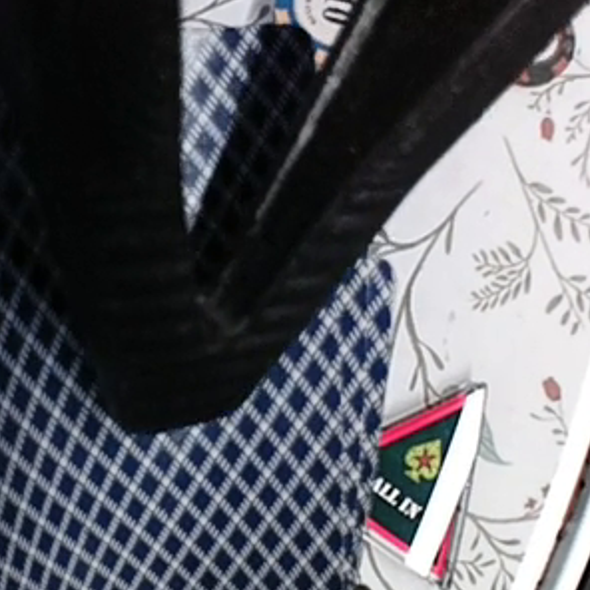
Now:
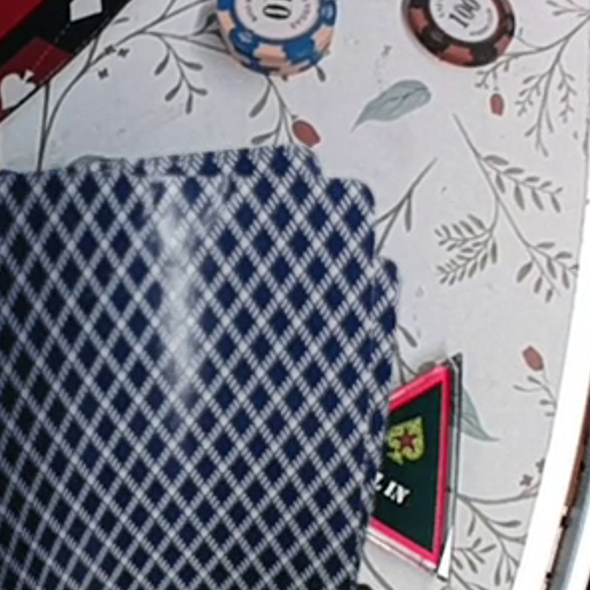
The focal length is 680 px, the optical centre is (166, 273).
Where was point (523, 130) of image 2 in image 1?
[569, 158]
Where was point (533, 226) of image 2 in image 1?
[568, 258]
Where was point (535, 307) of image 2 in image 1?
[560, 339]
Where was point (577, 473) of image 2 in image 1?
[576, 491]
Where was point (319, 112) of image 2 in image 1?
hidden
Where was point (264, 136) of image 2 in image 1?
hidden
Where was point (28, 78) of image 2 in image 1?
hidden
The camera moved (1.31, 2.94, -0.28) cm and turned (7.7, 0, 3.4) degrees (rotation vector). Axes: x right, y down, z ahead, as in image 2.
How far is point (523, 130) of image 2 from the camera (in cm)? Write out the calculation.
Match in image 1: (569, 158)
Lens distortion: too large to triangulate
Depth ≈ 20.8 cm
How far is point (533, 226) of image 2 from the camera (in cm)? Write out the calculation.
Match in image 1: (568, 258)
Lens distortion: too large to triangulate
Depth ≈ 20.1 cm
